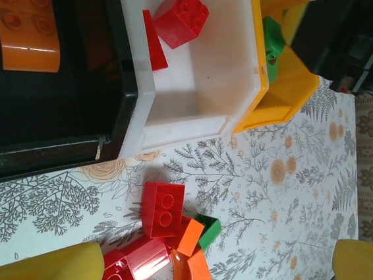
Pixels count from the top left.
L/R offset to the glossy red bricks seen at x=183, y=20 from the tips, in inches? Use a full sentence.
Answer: Seen from the wrist camera, the glossy red bricks seen at x=183, y=20 is offset from the fingertips by 1.1 in left.
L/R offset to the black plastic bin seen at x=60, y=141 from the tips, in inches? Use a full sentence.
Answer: Seen from the wrist camera, the black plastic bin seen at x=60, y=141 is offset from the fingertips by 3.7 in left.
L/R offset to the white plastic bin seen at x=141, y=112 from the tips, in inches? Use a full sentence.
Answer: Seen from the wrist camera, the white plastic bin seen at x=141, y=112 is offset from the fingertips by 1.9 in left.
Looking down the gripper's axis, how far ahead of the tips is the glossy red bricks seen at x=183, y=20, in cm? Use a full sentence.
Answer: The forward offset of the glossy red bricks seen at x=183, y=20 from the gripper's fingertips along the approach axis is 17.7 cm.
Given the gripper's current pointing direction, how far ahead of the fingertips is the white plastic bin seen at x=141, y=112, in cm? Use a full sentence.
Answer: The forward distance from the fingertips along the gripper's pointing direction to the white plastic bin seen at x=141, y=112 is 9.0 cm.
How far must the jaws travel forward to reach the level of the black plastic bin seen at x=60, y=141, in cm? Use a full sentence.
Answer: For the fingertips to be even with the black plastic bin seen at x=60, y=141, the arm must advance 7.4 cm.
